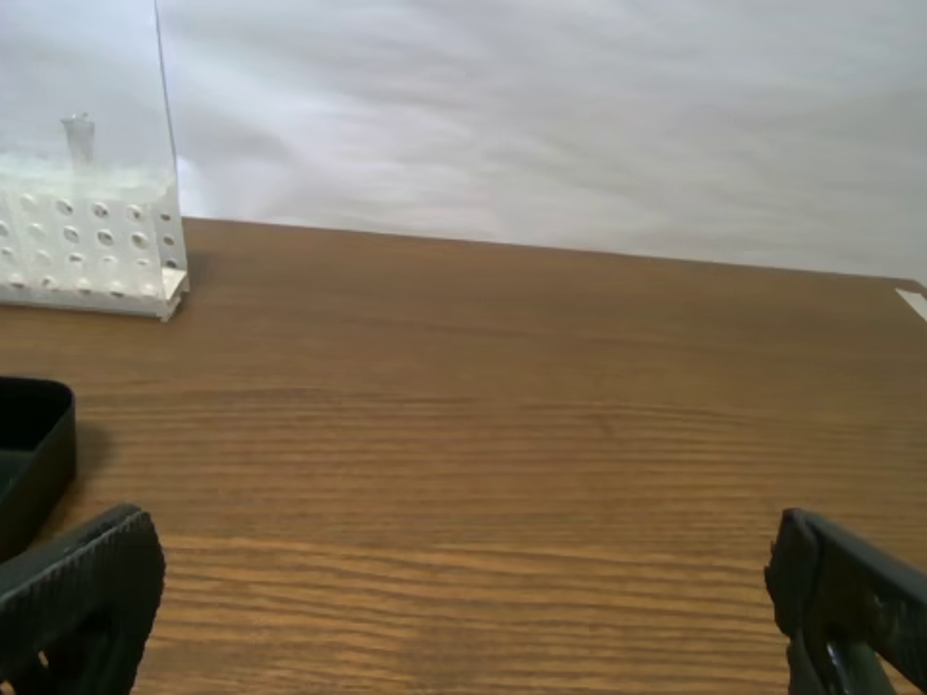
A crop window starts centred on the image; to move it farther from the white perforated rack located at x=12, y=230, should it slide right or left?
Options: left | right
right
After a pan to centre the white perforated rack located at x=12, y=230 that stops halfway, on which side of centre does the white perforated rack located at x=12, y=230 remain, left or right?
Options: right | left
left
